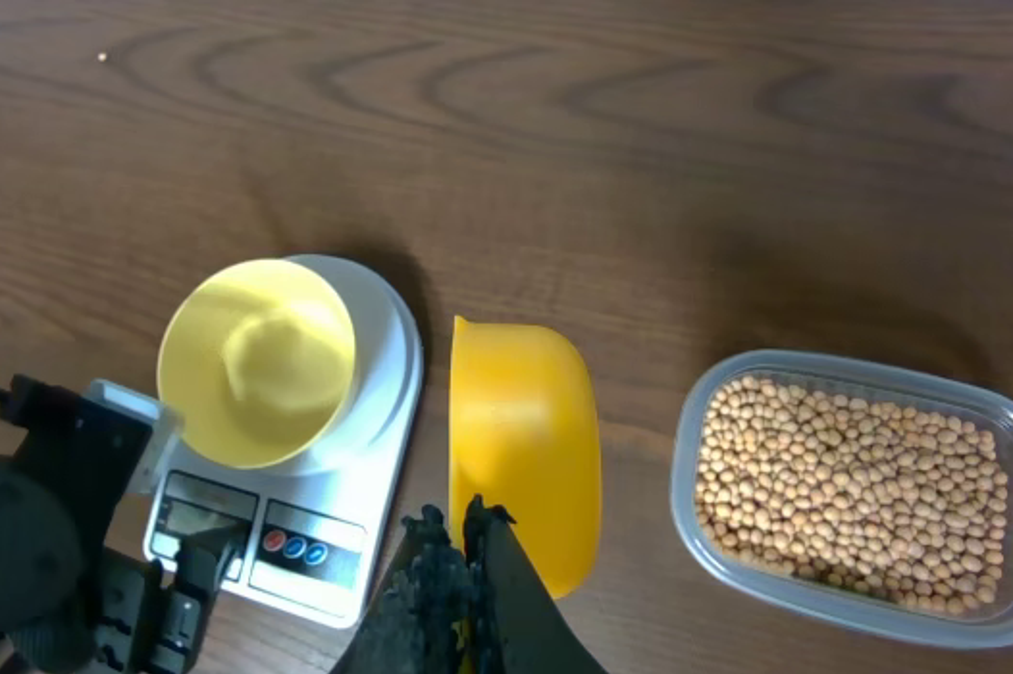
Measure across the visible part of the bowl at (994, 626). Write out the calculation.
Real size ≈ 12.1 cm
Opposite edges: (846, 626), (900, 370)
Apparent size = √((900 − 846)² + (626 − 370)²) = 262 px
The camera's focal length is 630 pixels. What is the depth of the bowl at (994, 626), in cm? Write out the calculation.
Distance = focal length × real size / apparent size = 630 × 12.1 / 262 = 29.1 cm
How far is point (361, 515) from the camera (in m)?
0.377
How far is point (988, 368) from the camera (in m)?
0.356
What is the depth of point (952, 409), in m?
0.298
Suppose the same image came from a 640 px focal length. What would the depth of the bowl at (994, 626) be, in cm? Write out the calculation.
Distance = focal length × real size / apparent size = 640 × 12.1 / 262 = 29.6 cm
